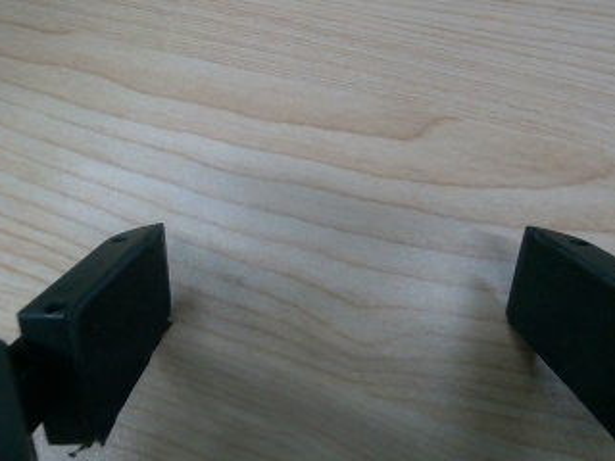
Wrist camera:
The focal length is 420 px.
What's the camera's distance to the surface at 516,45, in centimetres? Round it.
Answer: It's about 15 centimetres away.
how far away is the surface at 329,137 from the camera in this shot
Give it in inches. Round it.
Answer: Around 5 inches.
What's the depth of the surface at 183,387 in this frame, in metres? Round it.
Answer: It's 0.09 metres away.
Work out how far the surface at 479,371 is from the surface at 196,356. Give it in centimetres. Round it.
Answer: I get 7 centimetres.
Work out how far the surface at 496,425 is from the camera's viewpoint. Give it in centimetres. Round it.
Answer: I'd estimate 9 centimetres.
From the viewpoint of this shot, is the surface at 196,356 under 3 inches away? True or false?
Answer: False.
